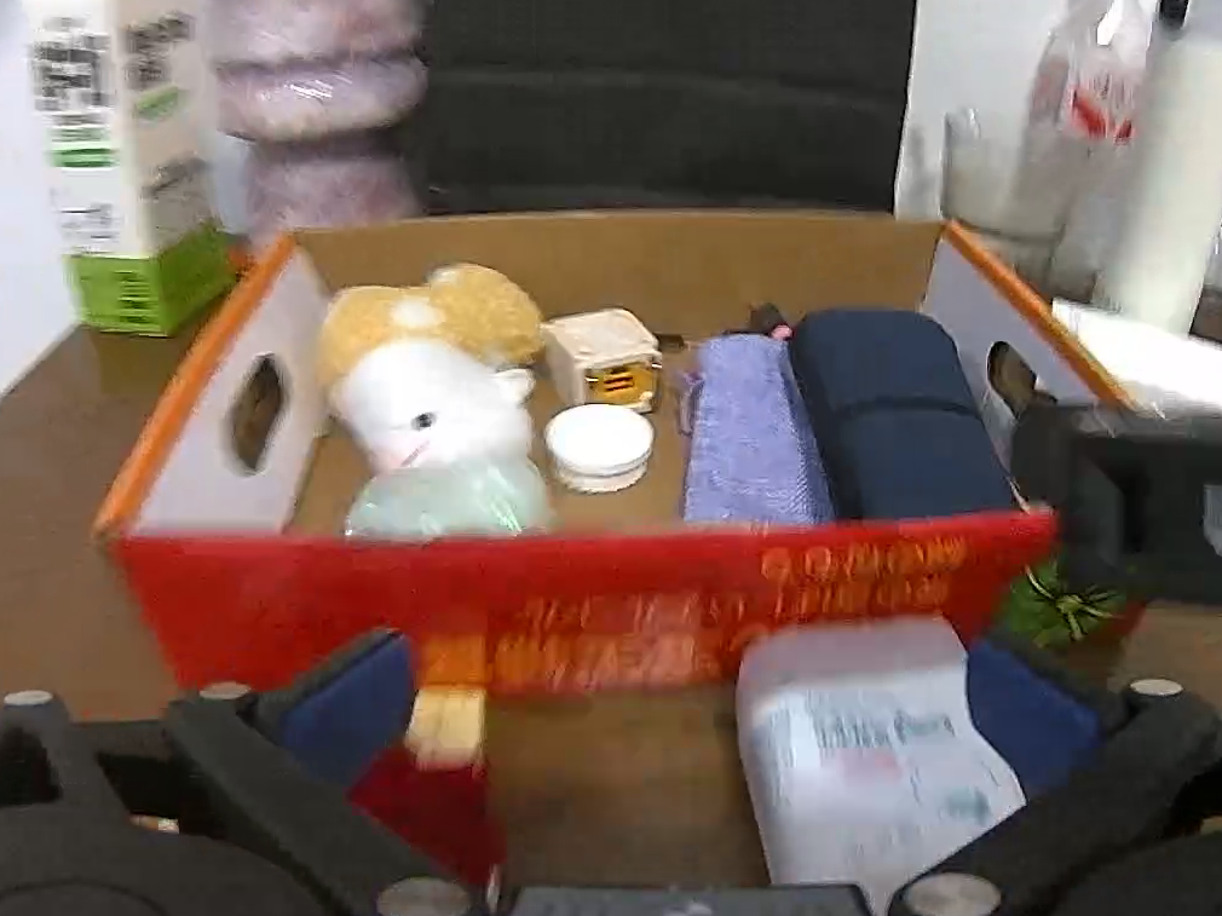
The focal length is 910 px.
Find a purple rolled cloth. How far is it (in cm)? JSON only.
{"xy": [750, 442], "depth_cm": 35.5}
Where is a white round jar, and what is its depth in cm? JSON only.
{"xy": [595, 450], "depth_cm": 35.0}
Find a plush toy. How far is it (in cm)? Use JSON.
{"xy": [436, 393], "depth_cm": 32.5}
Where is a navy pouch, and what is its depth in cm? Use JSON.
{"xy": [895, 418], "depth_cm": 32.8}
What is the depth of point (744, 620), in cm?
24.9
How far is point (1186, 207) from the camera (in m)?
0.431
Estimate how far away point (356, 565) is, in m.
0.223
